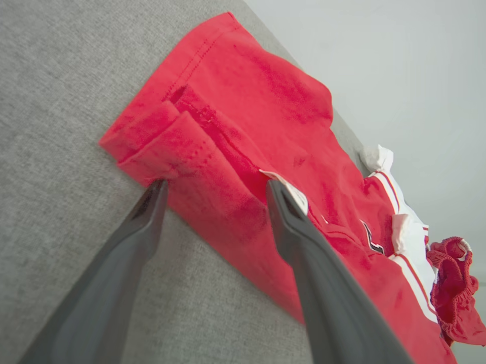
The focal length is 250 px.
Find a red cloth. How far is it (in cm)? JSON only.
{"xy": [450, 253], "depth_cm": 36.1}
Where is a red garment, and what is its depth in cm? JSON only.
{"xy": [225, 118], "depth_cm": 12.6}
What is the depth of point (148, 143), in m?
0.100
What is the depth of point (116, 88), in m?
0.116
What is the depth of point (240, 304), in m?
0.126
